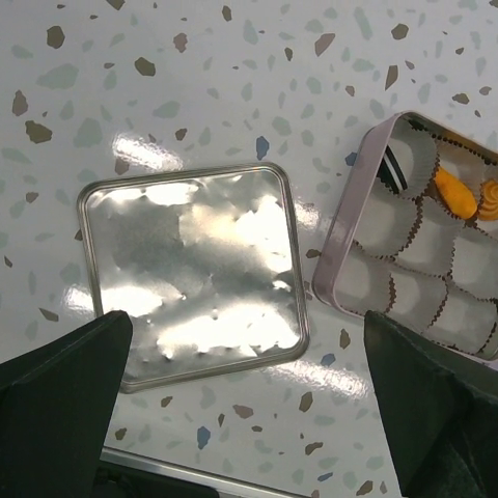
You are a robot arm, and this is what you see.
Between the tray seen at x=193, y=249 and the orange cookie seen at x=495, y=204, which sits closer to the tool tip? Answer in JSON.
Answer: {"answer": "tray"}
